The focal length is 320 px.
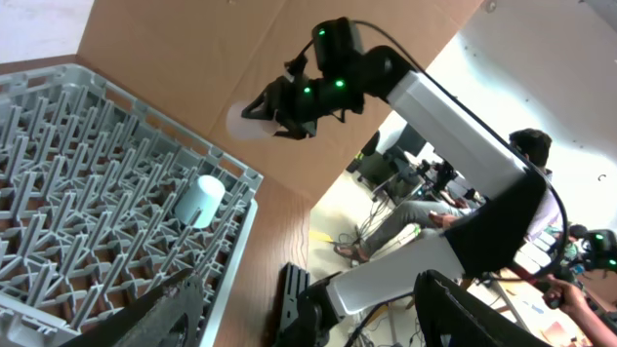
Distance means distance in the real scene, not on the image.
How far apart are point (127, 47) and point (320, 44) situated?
661 mm

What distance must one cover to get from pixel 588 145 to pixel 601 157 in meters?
0.231

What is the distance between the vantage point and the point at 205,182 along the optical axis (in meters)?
0.596

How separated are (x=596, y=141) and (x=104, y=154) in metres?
4.746

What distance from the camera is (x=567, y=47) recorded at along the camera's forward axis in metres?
3.264

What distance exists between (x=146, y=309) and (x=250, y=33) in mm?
875

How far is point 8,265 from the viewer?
0.391 meters

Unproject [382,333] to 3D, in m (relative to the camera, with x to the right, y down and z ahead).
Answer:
(0.491, 1.069, 2.090)

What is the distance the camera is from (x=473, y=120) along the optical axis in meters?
0.382

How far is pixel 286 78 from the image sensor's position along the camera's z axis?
52.1 cm

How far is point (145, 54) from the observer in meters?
0.866

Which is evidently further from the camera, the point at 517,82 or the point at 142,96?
the point at 517,82

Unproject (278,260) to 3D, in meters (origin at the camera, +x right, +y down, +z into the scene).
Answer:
(-0.068, 0.199, 0.725)

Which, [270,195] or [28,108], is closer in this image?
[28,108]

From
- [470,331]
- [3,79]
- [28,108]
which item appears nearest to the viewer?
[470,331]

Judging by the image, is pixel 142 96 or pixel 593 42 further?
pixel 593 42

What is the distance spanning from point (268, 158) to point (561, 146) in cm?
407.4

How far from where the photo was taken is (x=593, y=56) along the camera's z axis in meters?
3.259

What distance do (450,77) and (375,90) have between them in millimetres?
3593

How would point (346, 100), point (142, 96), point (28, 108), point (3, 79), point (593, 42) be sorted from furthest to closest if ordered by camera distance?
point (593, 42) → point (142, 96) → point (28, 108) → point (3, 79) → point (346, 100)

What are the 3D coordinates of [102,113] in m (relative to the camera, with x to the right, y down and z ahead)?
(-0.441, -0.128, 0.677)

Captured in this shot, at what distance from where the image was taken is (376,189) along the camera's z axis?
364.0cm

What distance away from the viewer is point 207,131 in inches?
37.82
